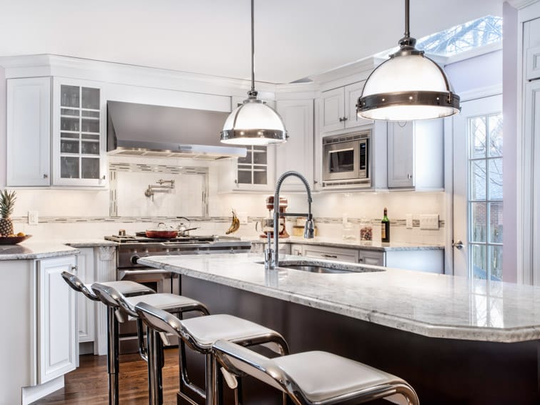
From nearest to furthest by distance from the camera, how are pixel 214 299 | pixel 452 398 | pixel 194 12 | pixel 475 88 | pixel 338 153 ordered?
pixel 452 398, pixel 214 299, pixel 194 12, pixel 475 88, pixel 338 153

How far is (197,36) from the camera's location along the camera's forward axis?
4.18m

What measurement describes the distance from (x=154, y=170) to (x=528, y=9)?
3.50 m

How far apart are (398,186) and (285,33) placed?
1.64m

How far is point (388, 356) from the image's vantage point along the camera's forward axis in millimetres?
1917

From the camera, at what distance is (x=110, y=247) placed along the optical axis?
178 inches

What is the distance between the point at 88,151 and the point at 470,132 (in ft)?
10.8

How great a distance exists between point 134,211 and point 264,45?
6.75ft

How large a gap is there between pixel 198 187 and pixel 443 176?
2.41 meters

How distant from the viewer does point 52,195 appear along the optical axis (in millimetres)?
4955

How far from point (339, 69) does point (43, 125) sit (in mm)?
2714

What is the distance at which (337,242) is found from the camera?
492cm

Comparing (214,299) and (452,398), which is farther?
(214,299)

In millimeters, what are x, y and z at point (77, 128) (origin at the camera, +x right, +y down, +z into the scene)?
(-1700, -654, 4786)

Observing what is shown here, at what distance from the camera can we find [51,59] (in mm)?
4622

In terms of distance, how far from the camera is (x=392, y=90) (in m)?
2.04

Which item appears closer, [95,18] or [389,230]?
[95,18]

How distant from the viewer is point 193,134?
16.9 ft

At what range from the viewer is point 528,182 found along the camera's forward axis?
11.0 feet

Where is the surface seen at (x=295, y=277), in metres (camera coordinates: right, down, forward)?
(0.11, 0.32, 2.35)

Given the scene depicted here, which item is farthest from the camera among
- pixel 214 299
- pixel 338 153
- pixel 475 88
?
pixel 338 153

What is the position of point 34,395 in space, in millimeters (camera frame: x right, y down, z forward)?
(-1507, 1234, 3462)
